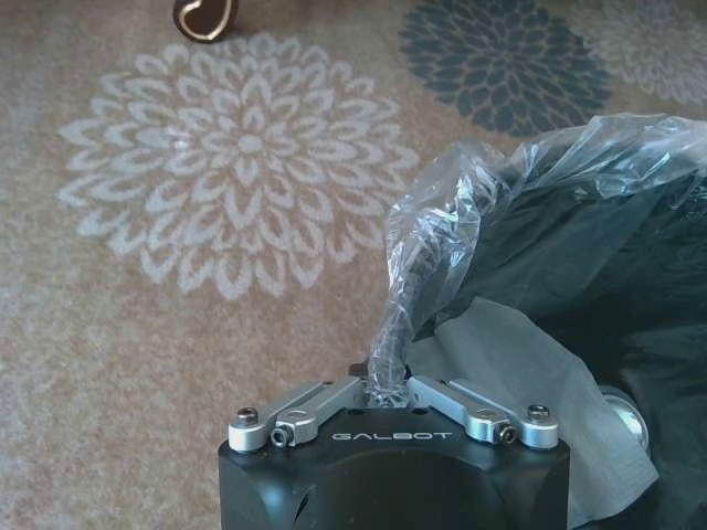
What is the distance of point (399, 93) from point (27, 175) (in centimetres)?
50.3

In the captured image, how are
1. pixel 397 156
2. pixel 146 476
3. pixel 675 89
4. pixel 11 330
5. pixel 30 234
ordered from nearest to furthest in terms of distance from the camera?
1. pixel 146 476
2. pixel 11 330
3. pixel 30 234
4. pixel 397 156
5. pixel 675 89

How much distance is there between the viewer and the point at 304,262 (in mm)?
512

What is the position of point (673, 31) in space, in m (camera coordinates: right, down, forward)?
(0.631, -0.478, 0.860)

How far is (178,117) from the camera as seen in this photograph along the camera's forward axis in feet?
1.889

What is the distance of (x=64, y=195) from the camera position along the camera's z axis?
0.500 metres

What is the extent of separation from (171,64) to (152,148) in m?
0.155

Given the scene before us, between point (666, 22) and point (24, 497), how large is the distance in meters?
1.249

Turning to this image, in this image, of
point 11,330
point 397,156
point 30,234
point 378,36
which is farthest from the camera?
point 378,36

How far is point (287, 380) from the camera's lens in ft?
1.474

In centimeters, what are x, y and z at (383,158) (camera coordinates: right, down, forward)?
(3.9, -15.6, 60.1)

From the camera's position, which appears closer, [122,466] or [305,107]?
[122,466]

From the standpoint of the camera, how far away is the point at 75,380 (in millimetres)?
417

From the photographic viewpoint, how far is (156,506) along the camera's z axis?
15.08 inches

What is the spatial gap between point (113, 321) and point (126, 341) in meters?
0.027

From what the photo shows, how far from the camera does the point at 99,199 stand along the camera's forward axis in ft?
1.659

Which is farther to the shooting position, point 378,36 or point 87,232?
point 378,36

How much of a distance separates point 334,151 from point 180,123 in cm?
20.6

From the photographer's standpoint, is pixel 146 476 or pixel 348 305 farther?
pixel 348 305

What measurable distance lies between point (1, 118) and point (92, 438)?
415mm

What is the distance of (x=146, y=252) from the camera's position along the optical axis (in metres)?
0.486

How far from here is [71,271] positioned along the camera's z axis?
18.23 inches

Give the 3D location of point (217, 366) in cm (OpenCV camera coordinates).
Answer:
(-14.2, 9.7, 44.4)
